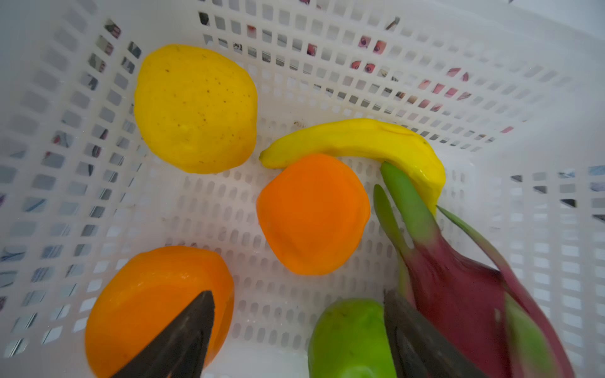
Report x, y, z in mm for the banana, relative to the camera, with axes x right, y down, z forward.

[62, -31, 164]

